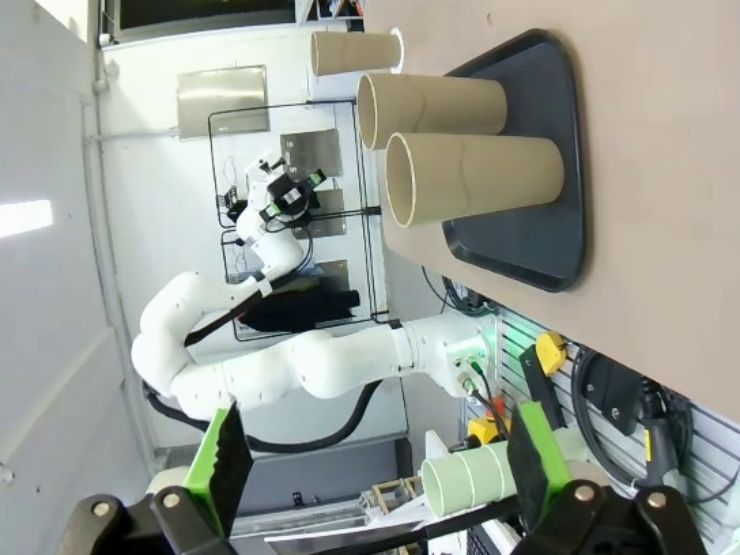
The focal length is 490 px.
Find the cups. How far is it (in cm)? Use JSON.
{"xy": [475, 178], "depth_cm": 41.4}
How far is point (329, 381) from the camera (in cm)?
91.7
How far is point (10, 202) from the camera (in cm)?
235.3
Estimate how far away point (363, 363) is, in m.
0.941
